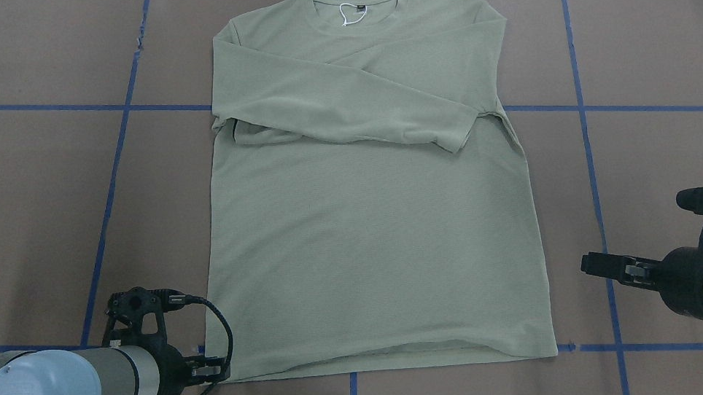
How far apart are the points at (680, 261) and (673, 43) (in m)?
0.586
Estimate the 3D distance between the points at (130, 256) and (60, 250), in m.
0.111
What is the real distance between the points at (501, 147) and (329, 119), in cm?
29.8
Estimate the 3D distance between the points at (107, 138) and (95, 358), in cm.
50.3
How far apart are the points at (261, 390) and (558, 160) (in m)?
0.599
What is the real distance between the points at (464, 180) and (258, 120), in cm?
36.0
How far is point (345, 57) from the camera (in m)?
0.928
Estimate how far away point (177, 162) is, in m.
0.859
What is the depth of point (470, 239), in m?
0.818
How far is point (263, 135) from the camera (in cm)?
86.4
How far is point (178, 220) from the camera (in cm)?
82.4
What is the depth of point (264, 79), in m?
0.915
